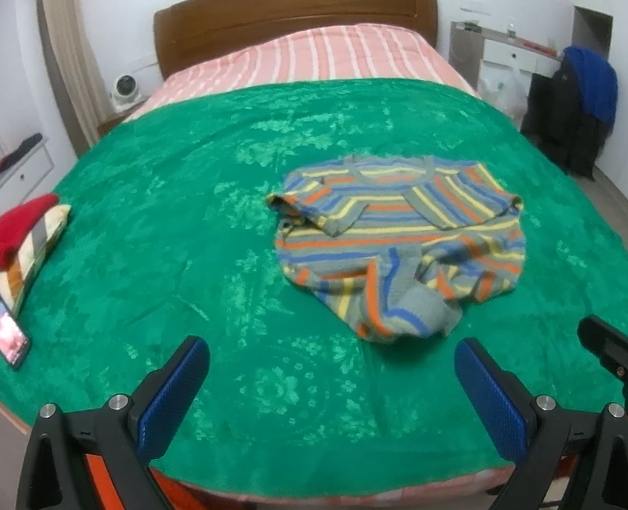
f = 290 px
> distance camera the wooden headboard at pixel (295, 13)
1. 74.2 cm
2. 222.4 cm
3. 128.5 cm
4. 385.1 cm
3.
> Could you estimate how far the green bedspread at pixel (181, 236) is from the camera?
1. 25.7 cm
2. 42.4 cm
2.
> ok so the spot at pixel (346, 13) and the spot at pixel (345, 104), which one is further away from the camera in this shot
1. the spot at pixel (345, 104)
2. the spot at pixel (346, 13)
2.
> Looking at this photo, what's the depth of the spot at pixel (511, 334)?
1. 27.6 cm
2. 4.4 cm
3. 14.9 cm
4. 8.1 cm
1.
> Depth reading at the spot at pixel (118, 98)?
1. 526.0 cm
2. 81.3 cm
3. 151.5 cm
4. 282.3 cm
3.
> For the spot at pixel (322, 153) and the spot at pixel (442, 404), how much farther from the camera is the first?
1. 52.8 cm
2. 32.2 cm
2.
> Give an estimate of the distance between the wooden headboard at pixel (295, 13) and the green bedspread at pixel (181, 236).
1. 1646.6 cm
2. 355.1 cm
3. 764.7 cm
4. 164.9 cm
4.
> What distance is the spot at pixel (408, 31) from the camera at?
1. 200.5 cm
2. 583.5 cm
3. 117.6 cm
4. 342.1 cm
3.
